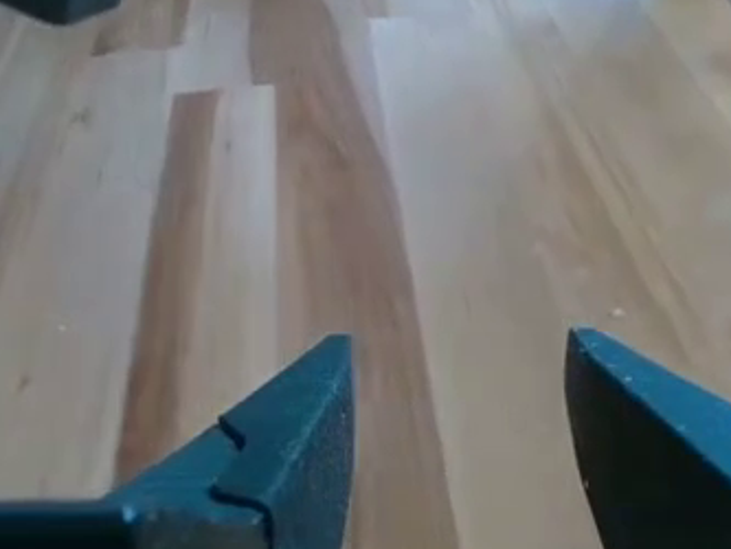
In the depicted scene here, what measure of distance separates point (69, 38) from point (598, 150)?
25.9cm

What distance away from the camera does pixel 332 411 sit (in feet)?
0.27

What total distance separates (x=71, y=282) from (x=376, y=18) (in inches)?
7.60

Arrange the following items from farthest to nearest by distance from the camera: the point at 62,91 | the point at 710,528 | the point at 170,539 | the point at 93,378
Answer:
the point at 62,91, the point at 93,378, the point at 710,528, the point at 170,539

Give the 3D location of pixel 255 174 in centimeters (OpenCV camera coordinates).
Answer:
(-4.1, -3.8, 27.3)

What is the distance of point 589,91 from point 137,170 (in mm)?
187

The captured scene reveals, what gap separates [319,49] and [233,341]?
166 millimetres

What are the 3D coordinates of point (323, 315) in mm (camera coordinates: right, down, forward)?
(-13, 12, 225)

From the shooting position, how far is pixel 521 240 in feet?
0.79

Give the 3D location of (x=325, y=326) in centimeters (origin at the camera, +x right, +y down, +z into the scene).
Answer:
(-1.2, 1.6, 22.2)

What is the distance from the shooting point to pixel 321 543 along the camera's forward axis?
3.15 inches

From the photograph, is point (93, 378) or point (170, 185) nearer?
point (93, 378)

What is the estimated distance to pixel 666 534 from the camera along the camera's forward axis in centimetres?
7.4

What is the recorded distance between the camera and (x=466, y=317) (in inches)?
8.66

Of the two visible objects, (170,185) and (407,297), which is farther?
(170,185)

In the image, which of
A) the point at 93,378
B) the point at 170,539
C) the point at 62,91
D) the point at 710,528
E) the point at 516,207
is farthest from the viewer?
the point at 62,91

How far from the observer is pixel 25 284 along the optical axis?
0.799 ft

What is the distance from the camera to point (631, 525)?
8.2 cm

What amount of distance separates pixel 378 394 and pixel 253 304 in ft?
0.17

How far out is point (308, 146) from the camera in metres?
0.28

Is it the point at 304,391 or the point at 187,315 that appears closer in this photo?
the point at 304,391

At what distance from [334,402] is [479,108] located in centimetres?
22.9

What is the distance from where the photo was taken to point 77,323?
231mm
